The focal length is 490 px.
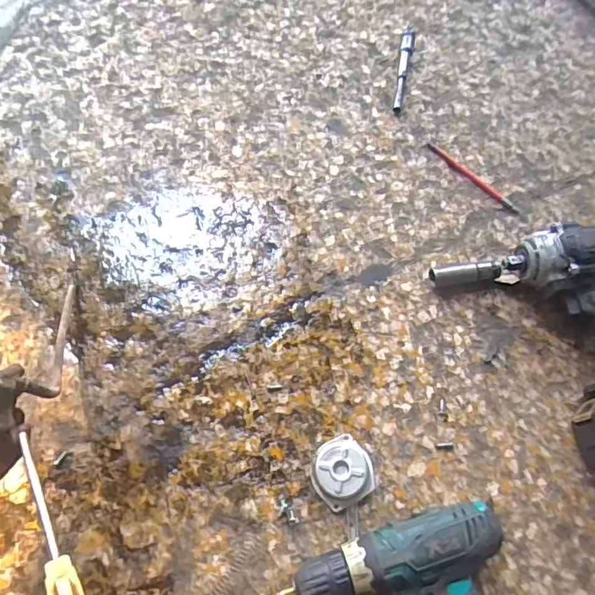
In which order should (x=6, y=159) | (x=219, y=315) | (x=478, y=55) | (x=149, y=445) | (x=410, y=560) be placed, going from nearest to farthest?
(x=410, y=560), (x=149, y=445), (x=219, y=315), (x=6, y=159), (x=478, y=55)

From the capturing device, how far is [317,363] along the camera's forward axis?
1.767 feet

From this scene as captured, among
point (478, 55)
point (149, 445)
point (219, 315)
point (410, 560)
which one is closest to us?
point (410, 560)

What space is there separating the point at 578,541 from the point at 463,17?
2.290 ft

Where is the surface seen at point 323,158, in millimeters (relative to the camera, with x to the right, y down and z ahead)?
(34, -181, 638)

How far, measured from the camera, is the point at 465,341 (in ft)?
1.797

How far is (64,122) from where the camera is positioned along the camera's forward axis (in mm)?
657

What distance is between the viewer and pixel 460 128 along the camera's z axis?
0.654 m

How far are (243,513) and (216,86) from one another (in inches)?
21.47

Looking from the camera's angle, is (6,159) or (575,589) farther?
(6,159)

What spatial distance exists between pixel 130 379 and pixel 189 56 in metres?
0.463

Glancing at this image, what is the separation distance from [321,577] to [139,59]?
0.688m

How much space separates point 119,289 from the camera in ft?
1.864

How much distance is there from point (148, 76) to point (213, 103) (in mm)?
105

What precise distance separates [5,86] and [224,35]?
1.028 feet

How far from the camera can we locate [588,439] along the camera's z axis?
47.9cm

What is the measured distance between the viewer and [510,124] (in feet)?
2.141

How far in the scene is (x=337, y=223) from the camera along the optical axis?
1.979 feet

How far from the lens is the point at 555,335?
54.9 cm

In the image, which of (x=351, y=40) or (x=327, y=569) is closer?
(x=327, y=569)

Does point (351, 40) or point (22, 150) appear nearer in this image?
point (22, 150)

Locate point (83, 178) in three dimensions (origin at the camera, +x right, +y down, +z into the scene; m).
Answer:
(-0.273, -0.151, 0.624)

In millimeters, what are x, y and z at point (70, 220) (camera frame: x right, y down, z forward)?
(-278, -94, 601)
